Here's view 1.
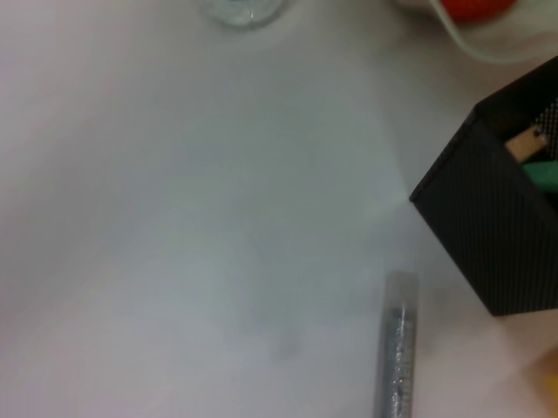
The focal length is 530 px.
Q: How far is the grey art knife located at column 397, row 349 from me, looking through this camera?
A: Approximately 25.0 cm.
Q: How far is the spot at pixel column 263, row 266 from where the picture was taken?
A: I'd estimate 26.4 cm.
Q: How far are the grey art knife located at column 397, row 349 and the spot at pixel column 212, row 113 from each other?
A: Best guess: 15.4 cm.
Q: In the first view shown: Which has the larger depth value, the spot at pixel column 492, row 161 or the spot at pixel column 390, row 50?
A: That's the spot at pixel column 390, row 50.
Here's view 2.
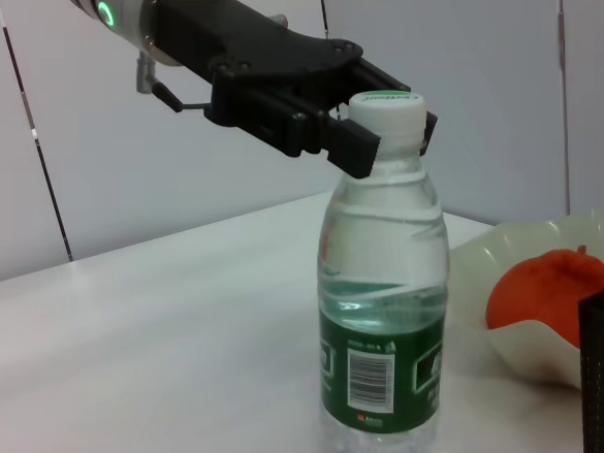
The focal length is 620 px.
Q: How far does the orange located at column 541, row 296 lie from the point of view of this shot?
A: 37.6 cm from the camera.
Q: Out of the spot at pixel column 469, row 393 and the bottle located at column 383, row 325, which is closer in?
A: It's the bottle located at column 383, row 325.
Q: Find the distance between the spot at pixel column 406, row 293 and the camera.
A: Somewhere near 28.8 cm.
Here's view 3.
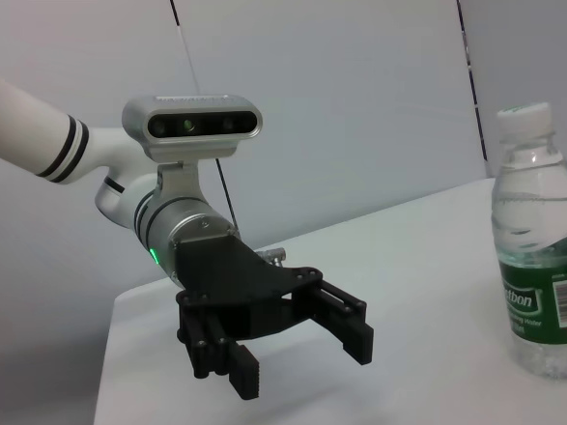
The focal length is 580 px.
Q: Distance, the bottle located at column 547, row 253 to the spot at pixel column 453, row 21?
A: I get 58.9 cm.
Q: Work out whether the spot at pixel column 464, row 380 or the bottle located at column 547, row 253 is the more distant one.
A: The spot at pixel column 464, row 380, it's more distant.
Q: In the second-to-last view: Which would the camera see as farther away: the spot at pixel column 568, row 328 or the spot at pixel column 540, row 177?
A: The spot at pixel column 540, row 177, by depth.
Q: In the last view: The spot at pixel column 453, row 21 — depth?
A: Estimated at 85.4 cm.
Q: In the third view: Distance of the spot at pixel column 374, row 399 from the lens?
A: I'd say 41.6 cm.
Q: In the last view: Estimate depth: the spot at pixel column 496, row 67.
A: Approximately 81.3 cm.
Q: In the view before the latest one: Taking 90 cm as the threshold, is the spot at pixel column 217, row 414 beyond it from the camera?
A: No
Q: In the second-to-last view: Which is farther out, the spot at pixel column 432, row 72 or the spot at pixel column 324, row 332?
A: That's the spot at pixel column 432, row 72.
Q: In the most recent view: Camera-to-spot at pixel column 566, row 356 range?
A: 37.2 cm or so.
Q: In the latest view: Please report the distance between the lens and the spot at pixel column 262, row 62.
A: About 82.5 cm from the camera.
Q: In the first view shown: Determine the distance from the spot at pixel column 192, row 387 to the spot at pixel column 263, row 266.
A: Somewhere around 6.6 cm.
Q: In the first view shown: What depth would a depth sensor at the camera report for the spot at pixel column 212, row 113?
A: About 28.6 cm from the camera.
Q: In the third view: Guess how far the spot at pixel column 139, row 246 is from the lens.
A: Maybe 82.8 cm.
